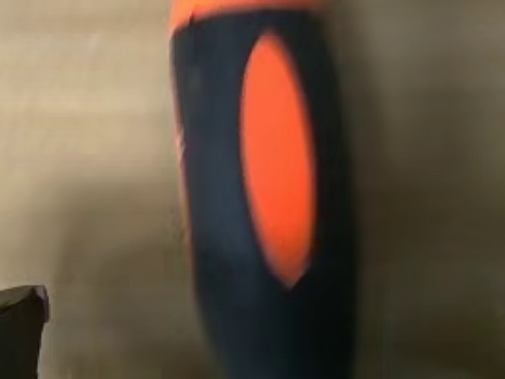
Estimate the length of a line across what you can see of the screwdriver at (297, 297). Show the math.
Real size ~ 2.2 cm
Edge pixels: (199, 306), (356, 293)
Size in the image = sqrt((356 - 199)**2 + (306 - 293)**2) = 158 px
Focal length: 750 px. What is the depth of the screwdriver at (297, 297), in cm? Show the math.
Depth = focal length * real size / size in the image = 750 * 2.2 / 158 = 10.4 cm
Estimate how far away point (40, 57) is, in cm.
12.4
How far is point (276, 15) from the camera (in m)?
0.099
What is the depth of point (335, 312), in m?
0.101
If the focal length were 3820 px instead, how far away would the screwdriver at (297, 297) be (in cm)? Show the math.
Depth = focal length * real size / size in the image = 3820 * 2.2 / 158 = 53.2 cm
